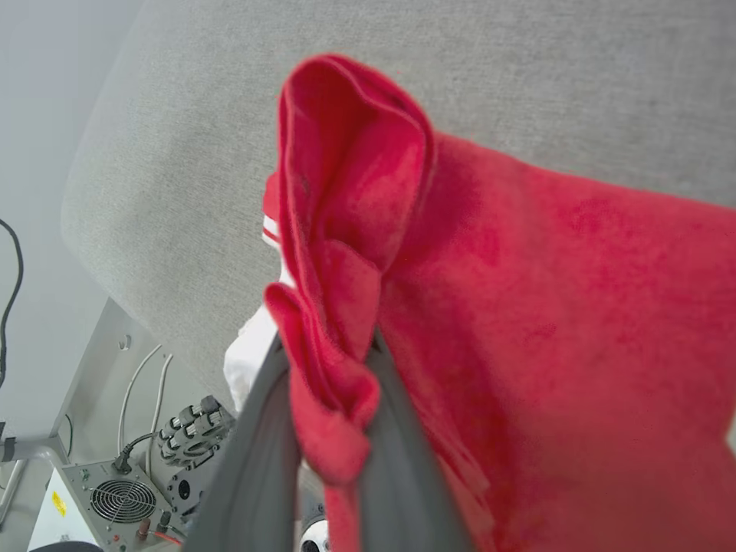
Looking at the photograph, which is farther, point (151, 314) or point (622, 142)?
point (151, 314)

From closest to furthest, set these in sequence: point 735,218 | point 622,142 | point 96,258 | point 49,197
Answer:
point 735,218
point 622,142
point 96,258
point 49,197

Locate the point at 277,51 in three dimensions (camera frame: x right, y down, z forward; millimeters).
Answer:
(-65, -162, 262)

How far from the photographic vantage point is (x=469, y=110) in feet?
0.600

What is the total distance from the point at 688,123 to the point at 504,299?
91 millimetres

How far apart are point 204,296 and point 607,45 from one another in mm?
260

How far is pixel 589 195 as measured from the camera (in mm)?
139

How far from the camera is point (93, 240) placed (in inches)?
14.03

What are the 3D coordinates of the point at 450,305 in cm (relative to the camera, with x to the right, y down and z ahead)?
(3.0, 1.1, 14.5)

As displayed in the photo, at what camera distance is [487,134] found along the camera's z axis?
6.95 inches

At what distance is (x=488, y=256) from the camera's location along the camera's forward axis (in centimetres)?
14.4

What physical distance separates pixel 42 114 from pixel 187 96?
21.36 inches

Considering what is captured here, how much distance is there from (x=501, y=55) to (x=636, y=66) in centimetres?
5.5

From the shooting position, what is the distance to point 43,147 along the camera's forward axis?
2.027 feet

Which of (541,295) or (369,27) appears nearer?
(541,295)

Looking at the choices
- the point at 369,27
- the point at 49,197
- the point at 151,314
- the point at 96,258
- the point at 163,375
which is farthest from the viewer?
the point at 163,375

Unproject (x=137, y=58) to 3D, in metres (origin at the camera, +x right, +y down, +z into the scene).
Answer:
(-0.267, -0.254, 0.400)

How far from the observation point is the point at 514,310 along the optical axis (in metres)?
0.140

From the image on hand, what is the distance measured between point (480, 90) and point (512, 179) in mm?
61

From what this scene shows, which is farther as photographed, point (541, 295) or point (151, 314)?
point (151, 314)

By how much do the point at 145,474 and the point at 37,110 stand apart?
747mm

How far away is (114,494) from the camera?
670 mm

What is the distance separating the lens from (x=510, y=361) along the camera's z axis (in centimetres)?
13.8
